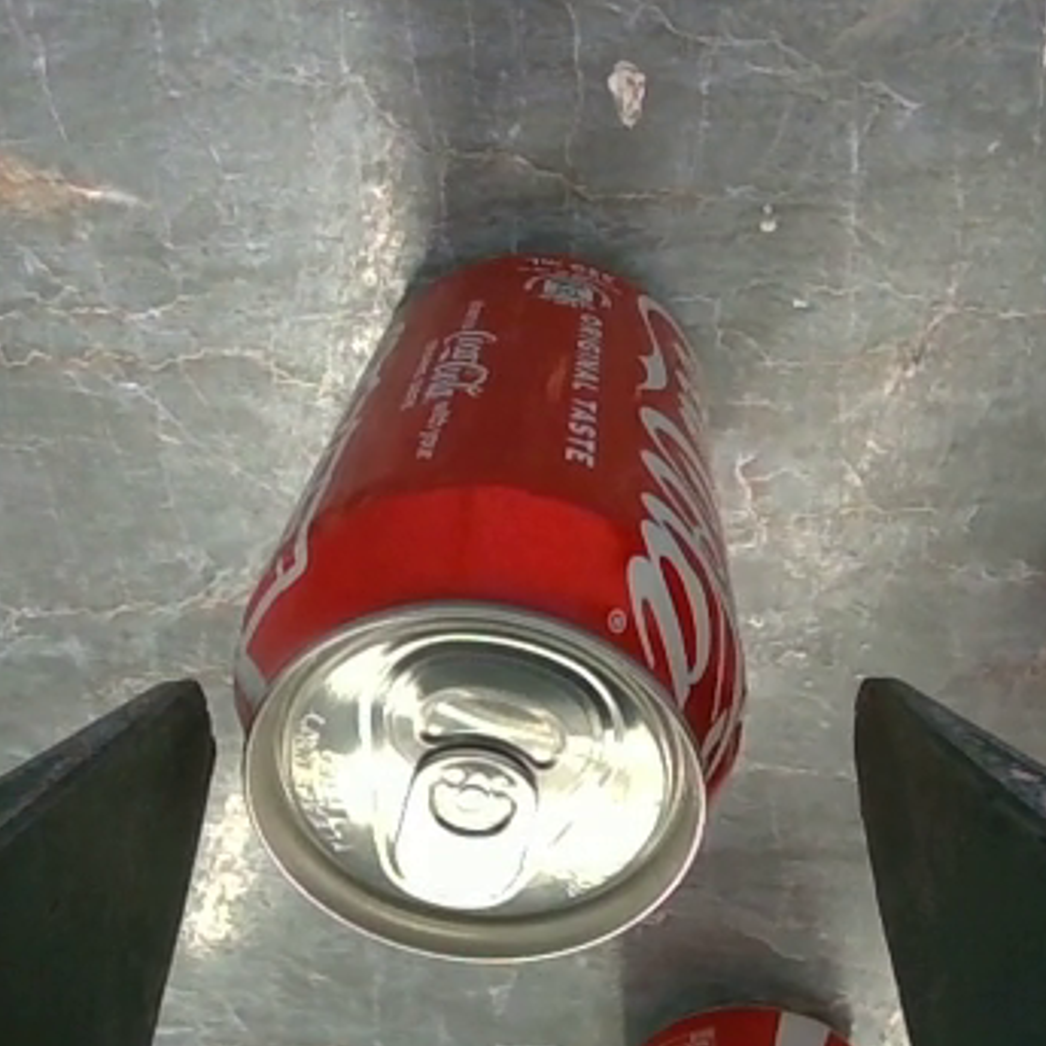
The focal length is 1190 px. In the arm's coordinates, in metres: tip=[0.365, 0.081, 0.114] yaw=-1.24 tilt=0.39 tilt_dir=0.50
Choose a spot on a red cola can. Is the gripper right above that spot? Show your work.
Red cola can: at (503, 530)
Going straight down, the gripper lands at: (525, 695)
Offset right in the picture ≈ -0.001 m
Offset up in the picture ≈ 0.027 m
Picture right, in the arm's axes = (cos(yaw), sin(yaw)) = (cos(-1.24), sin(-1.24)) = (0.325, -0.946)
Picture up, in the arm's axes = (-sin(yaw), cos(yaw)) = (0.946, 0.325)
Move = offset right × picture right + offset up × picture up = -0.001 × (0.325, -0.946) + 0.027 × (0.946, 0.325) = (0.025, 0.010) m
Goal = tip + move = (0.365, 0.081) + (0.025, 0.010) = (0.390, 0.091) m
Distance to move = √(0.025² + 0.010²) = 0.027 m
Lined up (within 0.02 m)? 0.027 ≥ 0.02, so no
